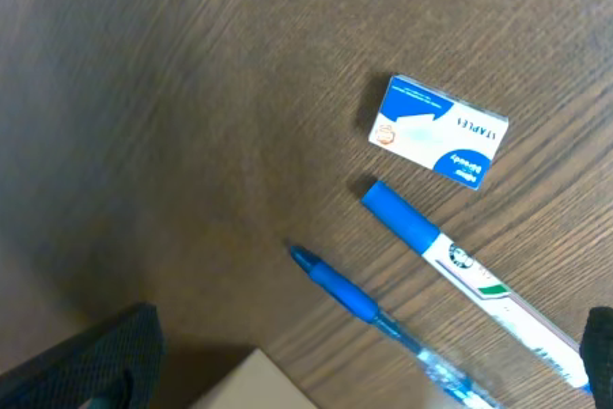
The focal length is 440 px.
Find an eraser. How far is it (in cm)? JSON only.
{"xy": [442, 132], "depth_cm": 18.4}
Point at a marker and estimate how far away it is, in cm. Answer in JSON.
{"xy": [496, 299], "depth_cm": 19.9}
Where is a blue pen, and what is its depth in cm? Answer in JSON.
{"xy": [449, 377], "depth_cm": 22.6}
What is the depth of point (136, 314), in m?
0.086
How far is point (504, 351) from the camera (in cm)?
22.0
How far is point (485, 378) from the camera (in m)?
0.228
